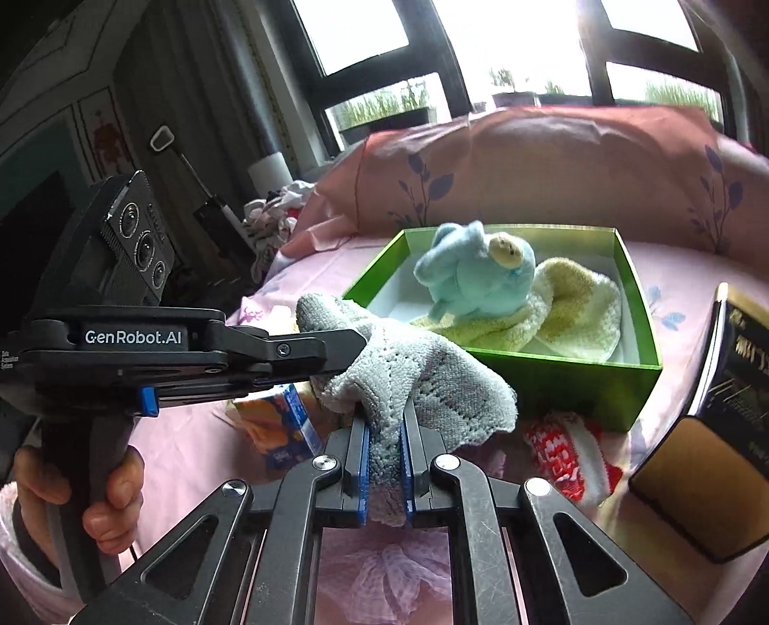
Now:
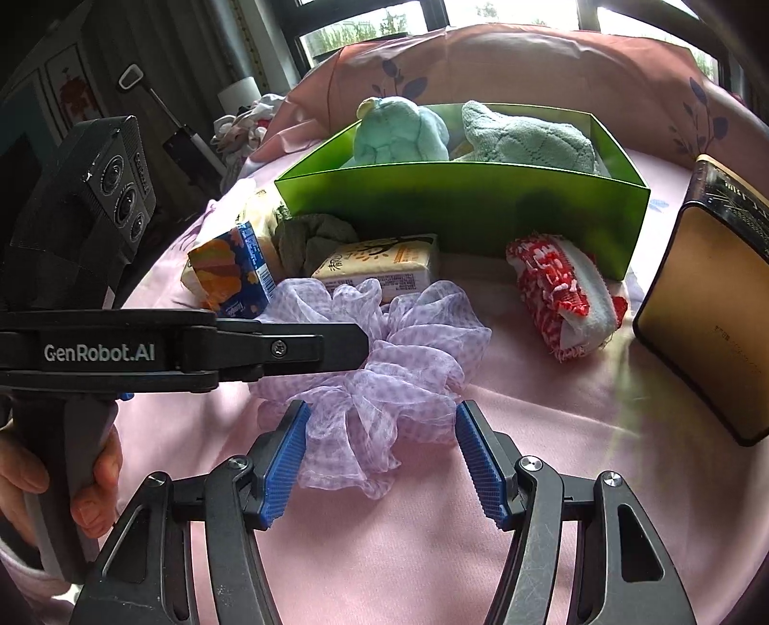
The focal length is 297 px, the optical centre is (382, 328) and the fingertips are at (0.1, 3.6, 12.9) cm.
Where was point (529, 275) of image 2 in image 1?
[539, 460]
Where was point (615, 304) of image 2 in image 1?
[611, 477]
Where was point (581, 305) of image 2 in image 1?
[577, 491]
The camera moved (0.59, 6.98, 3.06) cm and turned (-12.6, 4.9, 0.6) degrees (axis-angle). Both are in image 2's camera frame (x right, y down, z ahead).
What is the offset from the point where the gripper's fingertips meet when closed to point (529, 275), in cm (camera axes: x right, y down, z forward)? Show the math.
Same point in image 1: (539, 460)
Lens distortion: too large to triangulate
Depth by eye ~ 13.6 cm
Right of the camera ~ 7.5 cm
Down from the camera ~ -2.7 cm
Offset = (right, down, depth) - fingertips = (7.5, -2.7, 13.6) - (0.1, 3.6, 12.9) = (7.4, -6.3, 0.7) cm
Would closing now pinch that exact spot? no
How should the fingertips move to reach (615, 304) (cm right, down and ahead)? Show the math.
Same point in image 1: (611, 477)
Lens distortion: too large to triangulate
Depth by eye ~ 11.7 cm
Right of the camera ~ 12.0 cm
Down from the camera ~ -1.3 cm
Offset = (right, down, depth) - fingertips = (12.0, -1.3, 11.7) - (0.1, 3.6, 12.9) = (11.9, -4.9, -1.2) cm
Would closing now pinch that exact spot? no
